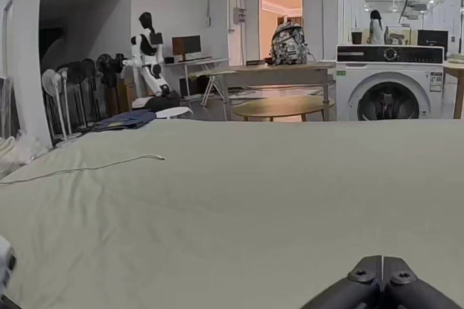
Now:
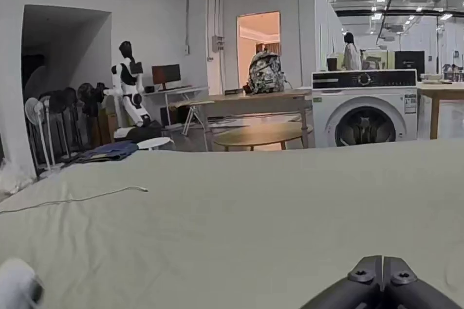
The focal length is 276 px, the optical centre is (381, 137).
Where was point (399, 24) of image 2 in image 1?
[423, 3]
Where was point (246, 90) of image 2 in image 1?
[268, 61]
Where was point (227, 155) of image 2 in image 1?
[245, 126]
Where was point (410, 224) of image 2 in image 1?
[438, 204]
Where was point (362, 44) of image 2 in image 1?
[386, 21]
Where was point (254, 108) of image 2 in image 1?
[275, 80]
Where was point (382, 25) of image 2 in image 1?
[406, 3]
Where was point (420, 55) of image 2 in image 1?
[443, 35]
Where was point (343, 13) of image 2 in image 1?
out of view
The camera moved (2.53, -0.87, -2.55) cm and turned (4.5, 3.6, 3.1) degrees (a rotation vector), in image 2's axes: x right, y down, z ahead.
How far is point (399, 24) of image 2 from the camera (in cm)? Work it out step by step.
Match in image 1: (423, 3)
Lens distortion: too large to triangulate
Estimated depth ≈ 795.3 cm
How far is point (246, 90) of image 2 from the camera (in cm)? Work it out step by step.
Match in image 1: (268, 61)
Lens distortion: too large to triangulate
Estimated depth ≈ 177.4 cm
